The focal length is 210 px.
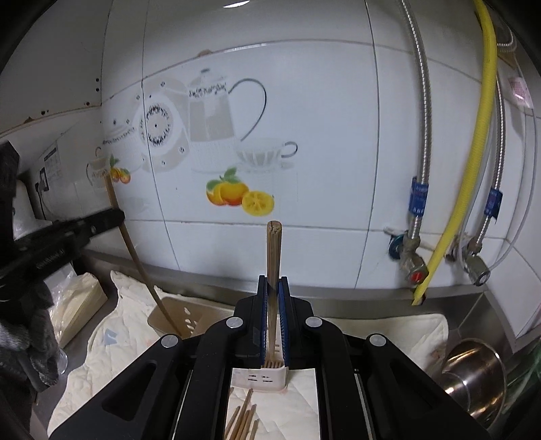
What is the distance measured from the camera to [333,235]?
283 mm

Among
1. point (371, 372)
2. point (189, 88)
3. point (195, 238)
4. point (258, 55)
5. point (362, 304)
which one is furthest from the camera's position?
point (195, 238)

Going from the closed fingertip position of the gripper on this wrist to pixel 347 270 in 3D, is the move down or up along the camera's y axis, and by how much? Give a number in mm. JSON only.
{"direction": "down", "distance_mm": 27}

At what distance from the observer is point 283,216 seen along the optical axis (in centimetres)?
28.5

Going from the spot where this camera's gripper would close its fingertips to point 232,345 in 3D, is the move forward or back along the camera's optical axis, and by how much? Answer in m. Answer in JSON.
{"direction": "back", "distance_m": 0.061}

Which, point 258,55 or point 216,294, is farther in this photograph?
point 216,294

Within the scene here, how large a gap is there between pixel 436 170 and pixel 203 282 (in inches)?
16.31

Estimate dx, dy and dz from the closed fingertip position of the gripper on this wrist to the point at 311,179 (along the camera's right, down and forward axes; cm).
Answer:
(5.2, -10.0, 12.3)

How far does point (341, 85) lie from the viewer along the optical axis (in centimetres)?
18.7

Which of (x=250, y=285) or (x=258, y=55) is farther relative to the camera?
(x=250, y=285)

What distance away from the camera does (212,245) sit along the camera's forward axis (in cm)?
33.8

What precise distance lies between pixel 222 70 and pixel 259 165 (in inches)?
5.46

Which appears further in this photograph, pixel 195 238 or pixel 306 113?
pixel 195 238

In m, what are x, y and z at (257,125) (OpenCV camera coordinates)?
(-0.015, -0.128, 0.232)

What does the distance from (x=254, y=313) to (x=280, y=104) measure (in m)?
0.225

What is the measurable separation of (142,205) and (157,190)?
0.055m

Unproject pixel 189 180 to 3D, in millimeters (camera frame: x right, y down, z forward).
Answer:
(-120, -74, 287)

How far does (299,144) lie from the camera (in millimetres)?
234

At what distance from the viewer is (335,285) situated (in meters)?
0.326

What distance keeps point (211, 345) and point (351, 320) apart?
1.051 feet

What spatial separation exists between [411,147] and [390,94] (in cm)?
7.0

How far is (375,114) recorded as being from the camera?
19.4 centimetres

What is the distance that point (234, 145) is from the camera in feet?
0.820

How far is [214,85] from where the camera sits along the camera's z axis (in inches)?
8.39

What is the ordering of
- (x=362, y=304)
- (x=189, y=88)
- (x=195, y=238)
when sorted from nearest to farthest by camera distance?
(x=189, y=88)
(x=362, y=304)
(x=195, y=238)

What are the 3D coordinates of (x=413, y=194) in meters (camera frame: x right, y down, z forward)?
(0.169, -0.042, 0.201)

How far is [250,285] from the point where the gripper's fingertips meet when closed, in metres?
0.232
